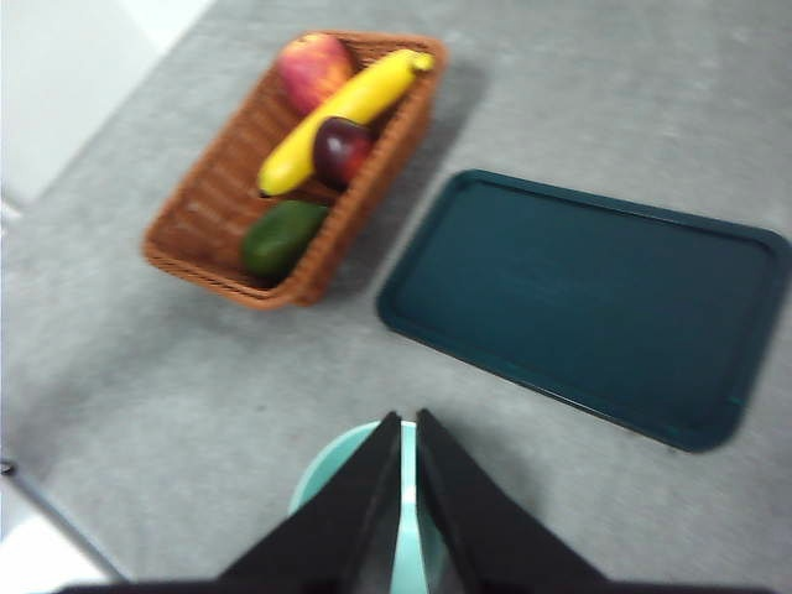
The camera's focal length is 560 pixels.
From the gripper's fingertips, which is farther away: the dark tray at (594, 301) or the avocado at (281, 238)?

avocado

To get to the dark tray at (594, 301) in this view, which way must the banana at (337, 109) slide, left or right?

right

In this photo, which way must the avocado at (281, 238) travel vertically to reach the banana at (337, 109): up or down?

up

